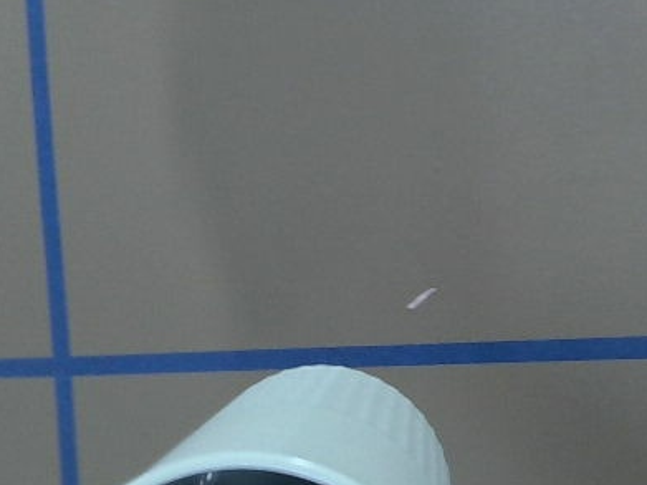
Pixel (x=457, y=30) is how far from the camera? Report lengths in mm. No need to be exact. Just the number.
350
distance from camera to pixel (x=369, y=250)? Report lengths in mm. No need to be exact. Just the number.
365
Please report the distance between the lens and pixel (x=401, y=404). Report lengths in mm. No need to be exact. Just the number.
186
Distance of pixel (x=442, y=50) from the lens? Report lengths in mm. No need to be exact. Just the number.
352
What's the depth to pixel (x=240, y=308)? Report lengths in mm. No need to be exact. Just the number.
383
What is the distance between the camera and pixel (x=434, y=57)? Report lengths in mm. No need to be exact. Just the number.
354
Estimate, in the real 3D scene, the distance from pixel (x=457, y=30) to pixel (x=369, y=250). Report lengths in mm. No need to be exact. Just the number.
111
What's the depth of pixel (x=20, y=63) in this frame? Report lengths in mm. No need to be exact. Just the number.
414
